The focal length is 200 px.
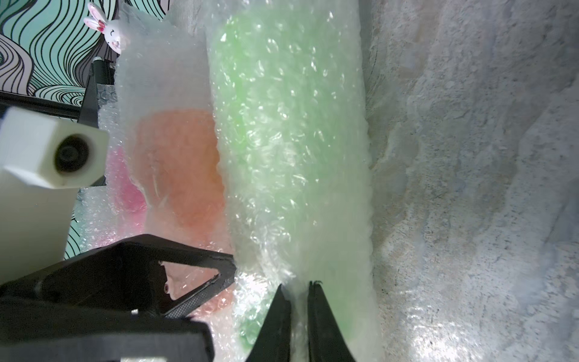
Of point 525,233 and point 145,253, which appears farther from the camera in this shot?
point 145,253

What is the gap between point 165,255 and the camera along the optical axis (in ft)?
0.450

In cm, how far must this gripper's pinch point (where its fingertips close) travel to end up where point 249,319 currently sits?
3.6

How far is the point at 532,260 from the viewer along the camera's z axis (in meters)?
0.099

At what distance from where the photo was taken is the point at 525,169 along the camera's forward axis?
10.0cm

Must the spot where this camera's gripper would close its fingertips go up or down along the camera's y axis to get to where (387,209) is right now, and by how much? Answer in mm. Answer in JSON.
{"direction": "up", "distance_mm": 32}

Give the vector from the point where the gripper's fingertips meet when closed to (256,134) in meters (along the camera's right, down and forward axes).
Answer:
(-0.017, -0.070, 0.000)

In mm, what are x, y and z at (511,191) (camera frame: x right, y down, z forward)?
(111, 6, 103)

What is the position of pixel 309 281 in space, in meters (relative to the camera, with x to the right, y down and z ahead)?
(0.008, 0.043, 0.092)

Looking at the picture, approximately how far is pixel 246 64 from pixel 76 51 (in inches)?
25.35

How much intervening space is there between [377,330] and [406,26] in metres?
0.186

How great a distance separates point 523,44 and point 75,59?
76.7cm

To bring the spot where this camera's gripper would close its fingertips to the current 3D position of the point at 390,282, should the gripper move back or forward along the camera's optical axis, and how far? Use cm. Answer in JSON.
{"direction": "forward", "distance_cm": 3.9}

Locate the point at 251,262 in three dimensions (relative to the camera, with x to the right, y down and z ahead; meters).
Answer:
(-0.022, 0.042, 0.110)

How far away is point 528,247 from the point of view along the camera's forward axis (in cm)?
9.9

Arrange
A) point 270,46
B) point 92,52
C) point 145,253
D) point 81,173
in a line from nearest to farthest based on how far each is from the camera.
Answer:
point 270,46
point 81,173
point 145,253
point 92,52

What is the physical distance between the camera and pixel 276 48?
88mm

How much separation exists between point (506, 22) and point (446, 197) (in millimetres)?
90

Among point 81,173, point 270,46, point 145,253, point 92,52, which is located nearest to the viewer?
point 270,46

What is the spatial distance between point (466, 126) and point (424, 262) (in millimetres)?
78

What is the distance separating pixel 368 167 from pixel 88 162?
173mm

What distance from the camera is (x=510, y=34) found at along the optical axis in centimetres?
10.5

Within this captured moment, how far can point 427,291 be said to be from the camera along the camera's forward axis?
0.402ft

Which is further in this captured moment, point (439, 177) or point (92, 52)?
point (92, 52)

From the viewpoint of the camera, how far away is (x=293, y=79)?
9.0 centimetres

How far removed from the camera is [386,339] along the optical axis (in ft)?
0.444

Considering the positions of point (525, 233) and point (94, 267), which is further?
point (94, 267)
